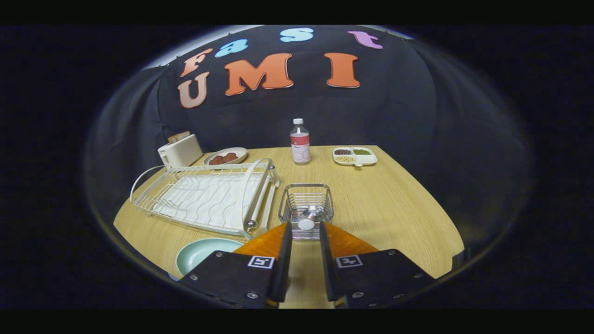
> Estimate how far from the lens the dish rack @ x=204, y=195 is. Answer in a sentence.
The distance between the camera and the dish rack @ x=204, y=195 comes out to 37.8 cm.
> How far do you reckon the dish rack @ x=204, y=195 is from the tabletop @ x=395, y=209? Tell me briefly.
The dish rack @ x=204, y=195 and the tabletop @ x=395, y=209 are 51.2 cm apart.
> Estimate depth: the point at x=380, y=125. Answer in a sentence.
The image puts the point at x=380, y=125 at a depth of 61.6 cm.
